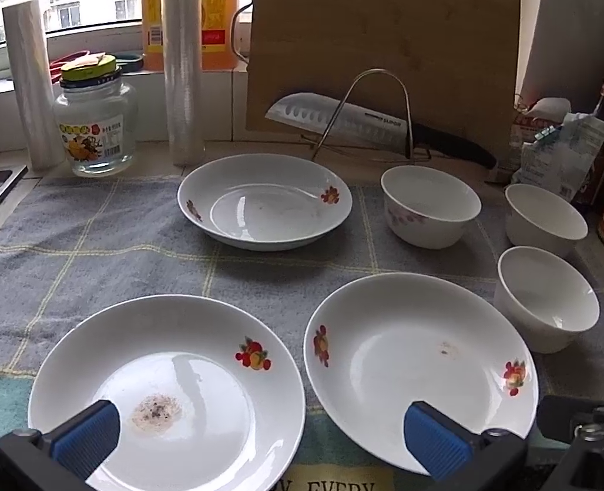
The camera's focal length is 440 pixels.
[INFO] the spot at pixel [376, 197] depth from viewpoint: 530 millimeters
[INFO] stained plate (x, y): [173, 370]
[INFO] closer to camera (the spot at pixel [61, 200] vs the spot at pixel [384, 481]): the spot at pixel [384, 481]
